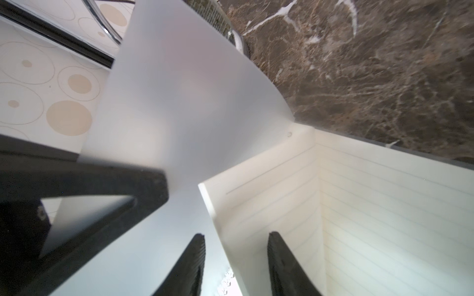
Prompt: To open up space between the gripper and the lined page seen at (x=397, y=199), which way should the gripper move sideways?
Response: left

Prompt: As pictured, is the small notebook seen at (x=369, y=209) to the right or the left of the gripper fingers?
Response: right

